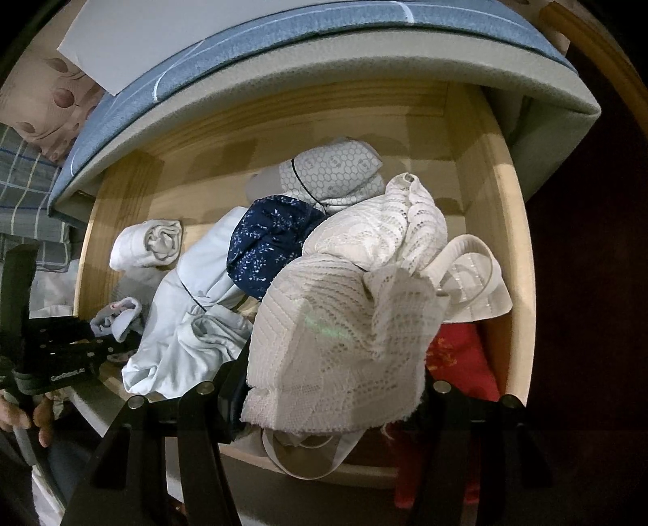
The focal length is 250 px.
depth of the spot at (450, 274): 9.7cm.
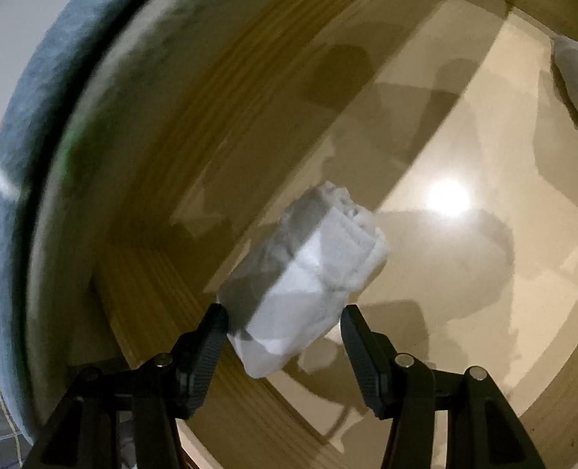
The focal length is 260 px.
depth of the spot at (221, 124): 17.0cm.
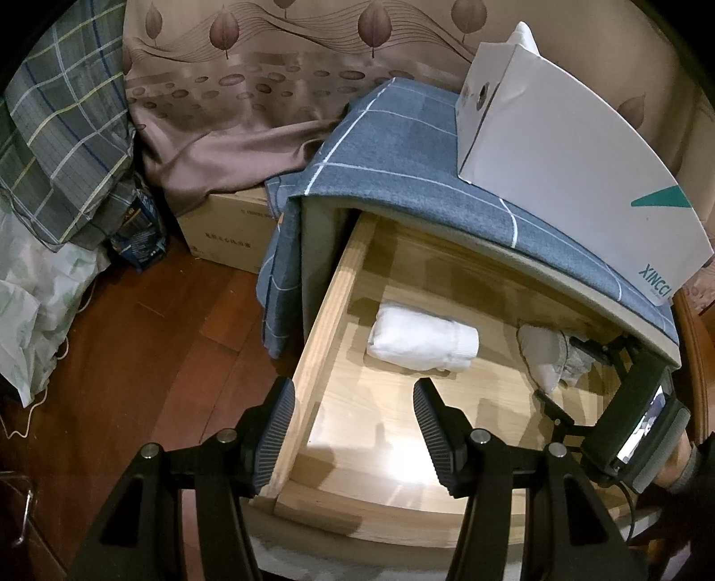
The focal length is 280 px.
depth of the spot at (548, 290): 31.4cm.
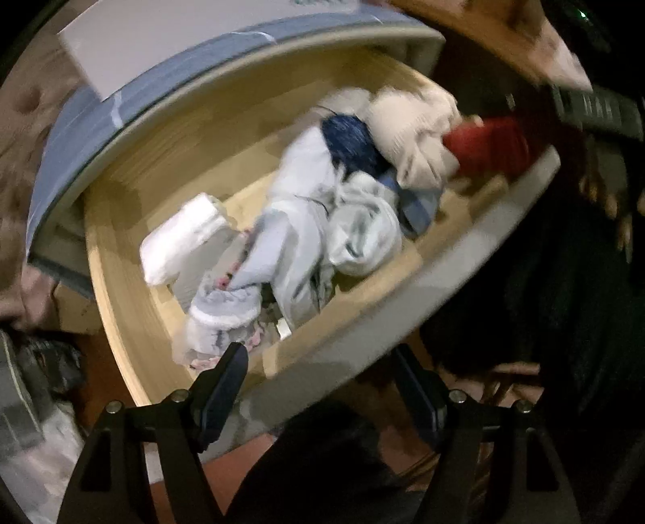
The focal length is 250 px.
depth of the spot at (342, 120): 18.5cm.
